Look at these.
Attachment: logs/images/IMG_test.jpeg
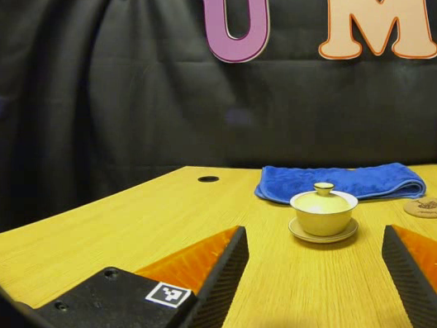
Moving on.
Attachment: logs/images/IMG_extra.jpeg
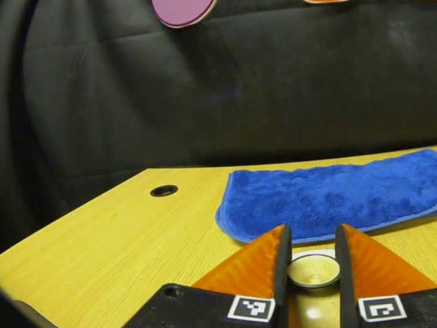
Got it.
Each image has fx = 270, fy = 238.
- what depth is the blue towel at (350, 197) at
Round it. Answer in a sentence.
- From the lens, the blue towel at (350, 197) is about 27 cm away.
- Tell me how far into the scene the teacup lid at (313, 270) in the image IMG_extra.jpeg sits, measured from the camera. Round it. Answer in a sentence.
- The distance from the camera to the teacup lid at (313, 270) in the image IMG_extra.jpeg is 10 cm.
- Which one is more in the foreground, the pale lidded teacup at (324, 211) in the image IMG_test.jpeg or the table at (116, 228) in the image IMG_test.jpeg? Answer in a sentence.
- From the camera's viewpoint, the closer of the pale lidded teacup at (324, 211) in the image IMG_test.jpeg and the table at (116, 228) in the image IMG_test.jpeg is the pale lidded teacup.
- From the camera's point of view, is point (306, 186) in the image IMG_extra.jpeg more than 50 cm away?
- No.
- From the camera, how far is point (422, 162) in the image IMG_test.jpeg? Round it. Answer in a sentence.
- The camera's distance to point (422, 162) in the image IMG_test.jpeg comes out to 58 cm.
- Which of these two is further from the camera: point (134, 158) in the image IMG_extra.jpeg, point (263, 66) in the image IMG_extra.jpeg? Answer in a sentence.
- When point (134, 158) in the image IMG_extra.jpeg and point (263, 66) in the image IMG_extra.jpeg are compared by camera distance, the farther is point (134, 158) in the image IMG_extra.jpeg.
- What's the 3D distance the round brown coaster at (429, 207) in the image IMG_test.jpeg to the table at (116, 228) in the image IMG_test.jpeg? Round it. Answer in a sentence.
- The Euclidean distance from the round brown coaster at (429, 207) in the image IMG_test.jpeg to the table at (116, 228) in the image IMG_test.jpeg measures 48 cm.
